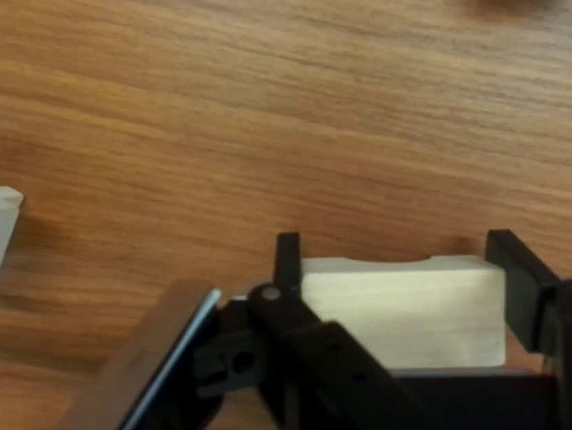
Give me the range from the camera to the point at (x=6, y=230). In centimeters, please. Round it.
The camera is 18 cm from the point at (x=6, y=230).
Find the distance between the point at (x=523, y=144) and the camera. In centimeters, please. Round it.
Roughly 18 cm from the viewpoint.
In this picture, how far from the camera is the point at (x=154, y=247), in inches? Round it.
It's about 8 in away.
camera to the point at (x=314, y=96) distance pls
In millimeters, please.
About 181 mm from the camera.
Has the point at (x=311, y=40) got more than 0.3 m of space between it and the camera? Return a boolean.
False
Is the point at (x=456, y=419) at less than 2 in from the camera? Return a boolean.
False
